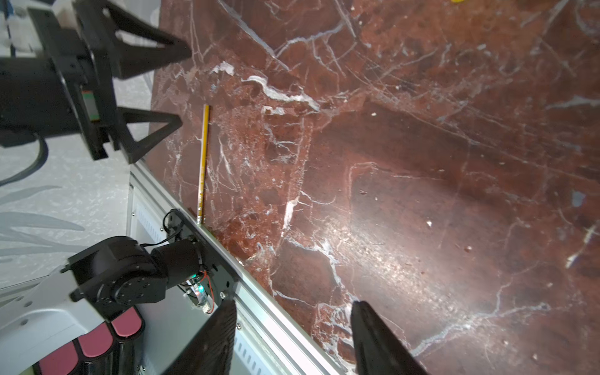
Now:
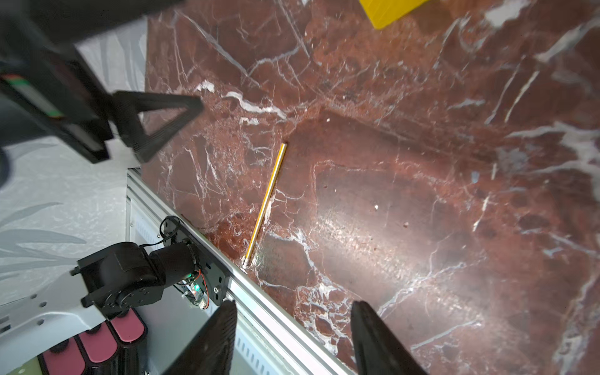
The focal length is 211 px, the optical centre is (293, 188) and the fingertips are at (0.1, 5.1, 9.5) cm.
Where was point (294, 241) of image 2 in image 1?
[318, 251]
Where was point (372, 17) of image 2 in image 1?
out of view
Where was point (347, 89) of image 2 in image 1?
[402, 78]
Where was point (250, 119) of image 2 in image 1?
[274, 108]
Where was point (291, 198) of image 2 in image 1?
[319, 203]
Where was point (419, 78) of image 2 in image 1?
[507, 68]
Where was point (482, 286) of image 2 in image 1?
[572, 336]
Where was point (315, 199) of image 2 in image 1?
[349, 207]
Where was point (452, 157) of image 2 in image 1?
[546, 170]
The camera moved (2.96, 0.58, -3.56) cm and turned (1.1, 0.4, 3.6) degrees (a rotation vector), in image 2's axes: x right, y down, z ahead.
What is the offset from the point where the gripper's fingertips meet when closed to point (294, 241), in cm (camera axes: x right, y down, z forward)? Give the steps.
Same point in image 1: (318, 251)
Lens distortion: small
Without the rotation = (318, 251) rotated by (-1.1, -0.4, -3.6) degrees = (321, 254)
Disparity in x = 321 - 294 = 27 px
Pixels from centre = 321 - 293 = 28 px
Depth = (focal length × move right - pixels from centre × move ahead) / disparity = (211 × 2.96 - 28 × (-3.56)) / 27 = (624.56 - (-99.68)) / 27 = 724.24 / 27 = 26.8 cm
Right of the camera ≈ 0.2 cm
Down from the camera ≈ 6.2 cm
Offset = (right, down, depth) - fingertips = (0.2, 6.2, 26.8) - (0.1, 5.1, 9.5) = (0.1, 1.1, 17.3) cm
Between the fingers? no
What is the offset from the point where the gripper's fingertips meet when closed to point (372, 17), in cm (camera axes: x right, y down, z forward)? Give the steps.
Same point in image 1: out of view, so can't triangulate
Estimated depth ≈ 17.0 cm
Right of the camera ≈ 6.4 cm
Down from the camera ≈ -12.9 cm
Offset = (right, down, depth) - fingertips = (6.4, -12.9, 17.0) - (0.1, 5.1, 9.5) = (6.3, -18.0, 7.5) cm
Between the fingers? no
